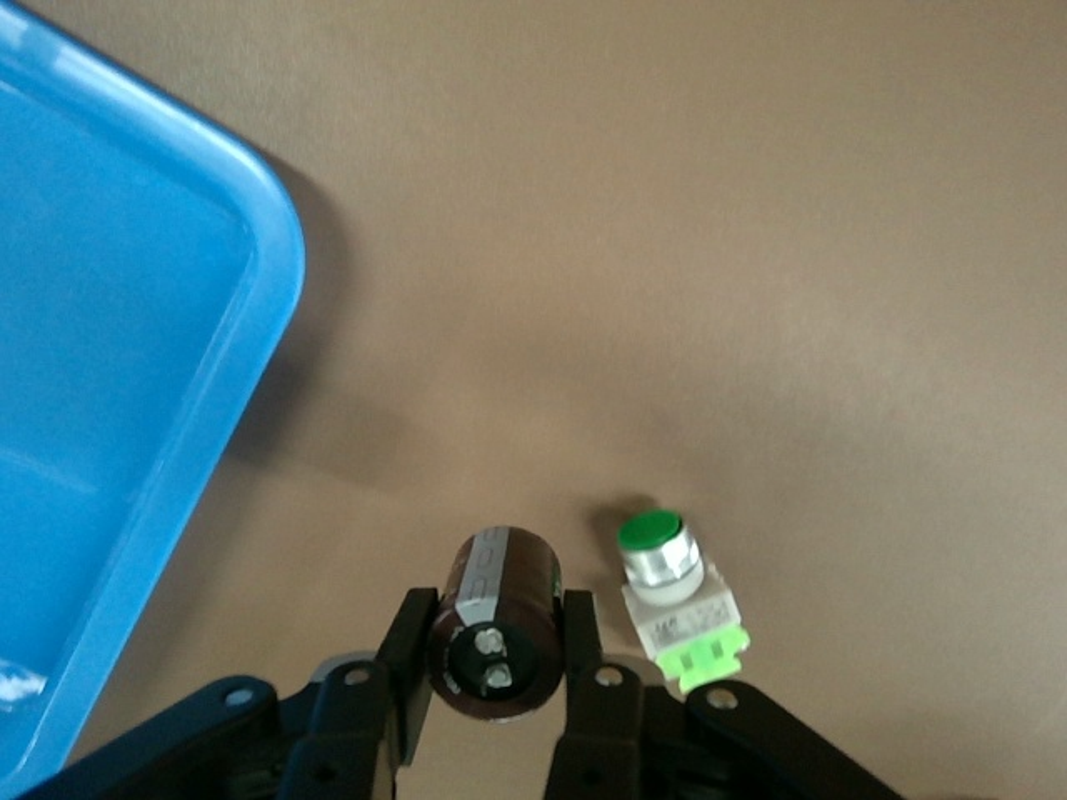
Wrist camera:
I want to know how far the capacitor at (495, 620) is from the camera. Approximately 13.7 cm.
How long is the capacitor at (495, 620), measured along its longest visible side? Roughly 4.8 cm.
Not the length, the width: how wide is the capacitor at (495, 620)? Maybe 2.8 cm.
